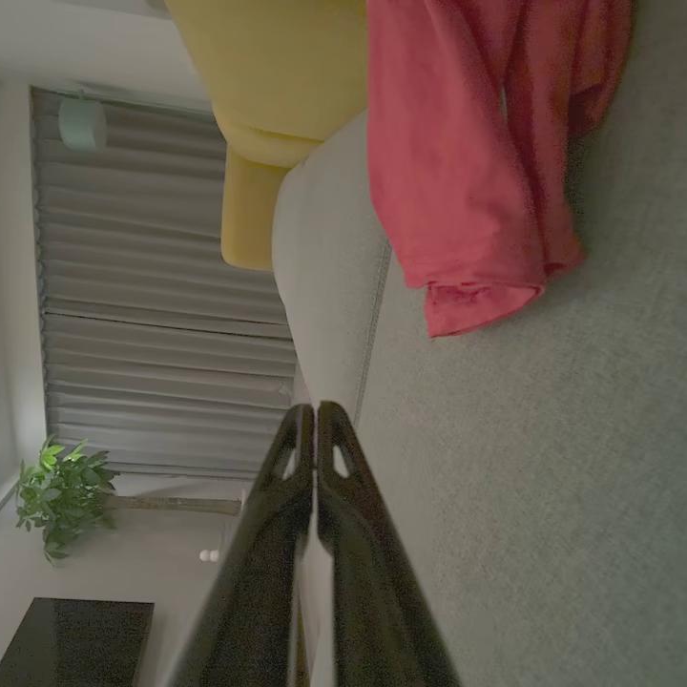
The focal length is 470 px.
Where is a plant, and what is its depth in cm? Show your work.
Location: (65, 485)
Endpoints: (62, 557), (67, 453)
Apparent size = sqrt((67 - 62)^2 + (557 - 453)^2) = 104 px
True size ≈ 70.6 cm
Distance = focal length * true size / apparent size = 470 * 70.6 / 104 = 319.1 cm
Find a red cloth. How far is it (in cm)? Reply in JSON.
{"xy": [464, 160], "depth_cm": 16.6}
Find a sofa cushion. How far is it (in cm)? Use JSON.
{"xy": [336, 259], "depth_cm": 69.1}
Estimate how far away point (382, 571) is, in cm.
6.5
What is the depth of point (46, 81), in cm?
284.7
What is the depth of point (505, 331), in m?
0.203
